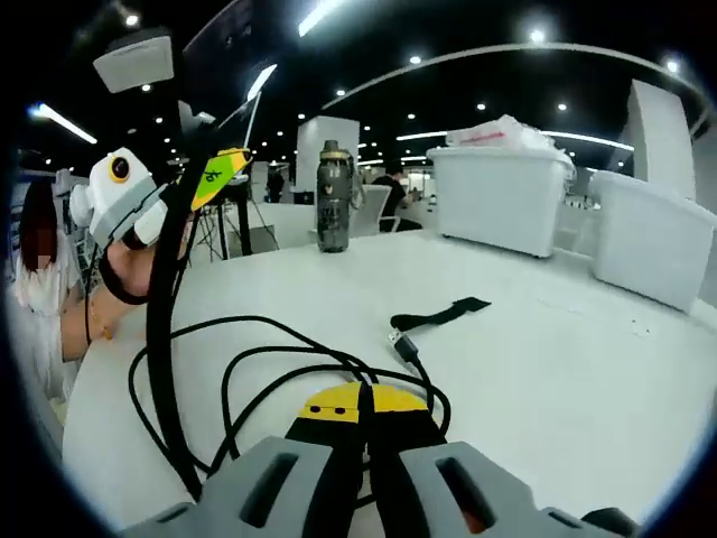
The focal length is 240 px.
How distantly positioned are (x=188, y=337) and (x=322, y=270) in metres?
0.244

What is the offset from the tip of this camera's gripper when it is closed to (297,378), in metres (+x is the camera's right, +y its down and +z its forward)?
(-0.066, 0.026, 0.031)

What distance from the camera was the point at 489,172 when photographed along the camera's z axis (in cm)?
52.1

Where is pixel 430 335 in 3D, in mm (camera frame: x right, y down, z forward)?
(58, 63, 216)

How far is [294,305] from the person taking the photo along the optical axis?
270 millimetres

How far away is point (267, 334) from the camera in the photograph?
209 mm

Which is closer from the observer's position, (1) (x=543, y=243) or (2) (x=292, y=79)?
(1) (x=543, y=243)

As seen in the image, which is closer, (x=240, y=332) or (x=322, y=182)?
(x=240, y=332)

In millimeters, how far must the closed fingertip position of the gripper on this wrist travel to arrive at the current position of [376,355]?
63

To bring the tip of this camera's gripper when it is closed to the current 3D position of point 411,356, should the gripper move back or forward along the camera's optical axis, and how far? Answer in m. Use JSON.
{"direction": "forward", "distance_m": 0.046}

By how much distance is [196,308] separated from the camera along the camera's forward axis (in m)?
0.242

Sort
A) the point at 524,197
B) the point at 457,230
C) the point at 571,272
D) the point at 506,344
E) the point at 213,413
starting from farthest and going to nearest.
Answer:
the point at 457,230, the point at 524,197, the point at 571,272, the point at 506,344, the point at 213,413

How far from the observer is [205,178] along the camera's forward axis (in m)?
0.118

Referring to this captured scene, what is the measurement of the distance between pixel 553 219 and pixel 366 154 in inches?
223.96

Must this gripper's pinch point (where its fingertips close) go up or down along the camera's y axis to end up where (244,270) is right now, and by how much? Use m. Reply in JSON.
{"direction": "up", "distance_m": 0.053}

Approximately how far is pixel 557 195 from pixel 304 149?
194.88 inches

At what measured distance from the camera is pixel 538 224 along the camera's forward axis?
46.7cm

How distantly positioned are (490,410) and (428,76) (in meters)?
4.098

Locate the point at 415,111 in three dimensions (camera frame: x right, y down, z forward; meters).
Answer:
(0.903, -3.215, 3.994)

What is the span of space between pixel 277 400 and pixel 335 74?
4101mm

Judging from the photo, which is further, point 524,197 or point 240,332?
point 524,197

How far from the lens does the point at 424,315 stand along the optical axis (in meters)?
0.254

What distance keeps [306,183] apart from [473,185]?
14.546 ft

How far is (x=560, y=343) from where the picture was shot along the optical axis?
0.179 meters

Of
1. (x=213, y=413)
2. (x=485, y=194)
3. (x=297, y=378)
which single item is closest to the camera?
(x=213, y=413)

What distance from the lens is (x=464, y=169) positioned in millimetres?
575

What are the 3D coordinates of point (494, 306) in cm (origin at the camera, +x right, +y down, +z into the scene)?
(15.7, 4.7, 27.0)
